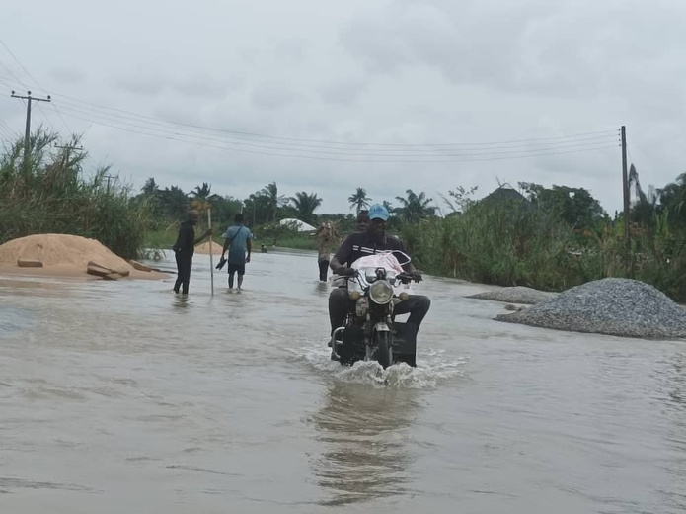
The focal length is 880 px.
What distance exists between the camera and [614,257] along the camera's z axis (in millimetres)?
23047

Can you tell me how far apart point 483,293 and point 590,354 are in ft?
34.6

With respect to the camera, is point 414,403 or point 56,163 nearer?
point 414,403

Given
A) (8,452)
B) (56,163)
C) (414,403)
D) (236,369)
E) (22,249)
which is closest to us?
(8,452)

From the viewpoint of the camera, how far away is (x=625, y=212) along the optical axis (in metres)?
33.5

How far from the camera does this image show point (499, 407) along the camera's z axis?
662 cm

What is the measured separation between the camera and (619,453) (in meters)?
5.25

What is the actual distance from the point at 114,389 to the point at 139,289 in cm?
1070

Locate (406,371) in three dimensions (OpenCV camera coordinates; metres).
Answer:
(0.53, 0.95, 7.39)

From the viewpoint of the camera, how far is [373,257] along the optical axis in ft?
25.3

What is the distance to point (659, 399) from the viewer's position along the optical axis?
7457 millimetres

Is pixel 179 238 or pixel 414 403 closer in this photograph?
pixel 414 403

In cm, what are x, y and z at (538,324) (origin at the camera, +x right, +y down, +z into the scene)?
(312, 108, 1412)

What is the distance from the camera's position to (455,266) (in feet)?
105

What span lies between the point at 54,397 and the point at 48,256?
52.1 ft

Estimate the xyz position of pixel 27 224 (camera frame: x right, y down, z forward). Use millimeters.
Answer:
(-8539, -867, 23922)

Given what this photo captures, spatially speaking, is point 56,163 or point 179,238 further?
point 56,163

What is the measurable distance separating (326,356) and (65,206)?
1888 cm

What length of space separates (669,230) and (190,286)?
41.9 feet

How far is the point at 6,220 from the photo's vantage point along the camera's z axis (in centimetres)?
2322

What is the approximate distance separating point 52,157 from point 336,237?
32.1ft

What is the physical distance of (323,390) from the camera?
687 centimetres

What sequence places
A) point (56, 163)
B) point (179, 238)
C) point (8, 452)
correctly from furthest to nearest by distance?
point (56, 163)
point (179, 238)
point (8, 452)
